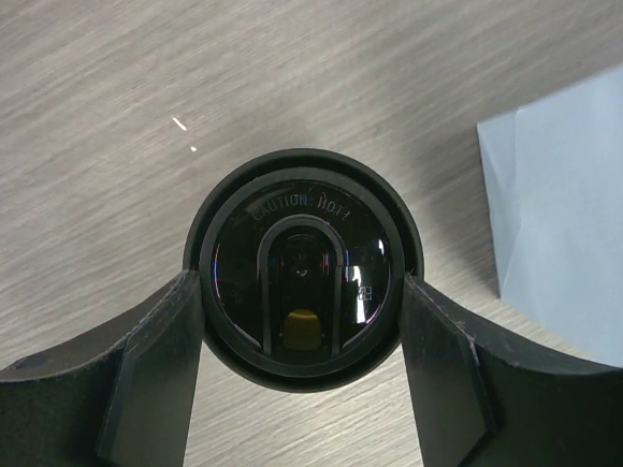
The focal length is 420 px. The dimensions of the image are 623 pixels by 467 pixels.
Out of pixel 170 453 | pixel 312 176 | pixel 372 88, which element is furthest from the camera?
pixel 372 88

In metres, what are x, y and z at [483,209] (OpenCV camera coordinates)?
(0.106, -0.015, 0.259)

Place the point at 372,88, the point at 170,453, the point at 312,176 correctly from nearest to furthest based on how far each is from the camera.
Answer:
the point at 170,453 → the point at 312,176 → the point at 372,88

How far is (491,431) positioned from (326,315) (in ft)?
0.234

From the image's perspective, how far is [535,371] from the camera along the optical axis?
6.2 centimetres

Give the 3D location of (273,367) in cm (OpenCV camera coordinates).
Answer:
(-1.3, 4.5, 14.0)

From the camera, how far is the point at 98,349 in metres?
0.081

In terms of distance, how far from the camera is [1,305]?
10.64 inches

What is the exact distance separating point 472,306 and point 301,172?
17.7 centimetres

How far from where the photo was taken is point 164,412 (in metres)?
0.100

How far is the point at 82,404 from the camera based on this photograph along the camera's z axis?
0.208 feet

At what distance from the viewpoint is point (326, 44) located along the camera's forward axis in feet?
0.831

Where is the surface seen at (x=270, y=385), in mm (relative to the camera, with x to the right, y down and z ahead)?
(-14, 52, 142)

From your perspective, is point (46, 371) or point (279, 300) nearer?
point (46, 371)

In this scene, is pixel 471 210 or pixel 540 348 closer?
pixel 540 348

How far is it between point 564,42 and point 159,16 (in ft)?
0.804

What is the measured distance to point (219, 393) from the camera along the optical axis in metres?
0.271

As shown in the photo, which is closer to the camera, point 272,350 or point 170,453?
point 170,453

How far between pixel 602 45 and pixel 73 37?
1.051ft

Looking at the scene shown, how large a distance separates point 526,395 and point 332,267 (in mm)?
80

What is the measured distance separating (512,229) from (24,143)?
1.014ft

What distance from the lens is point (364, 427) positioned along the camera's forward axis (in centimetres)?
27.1

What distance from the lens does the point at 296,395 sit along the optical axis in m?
0.270
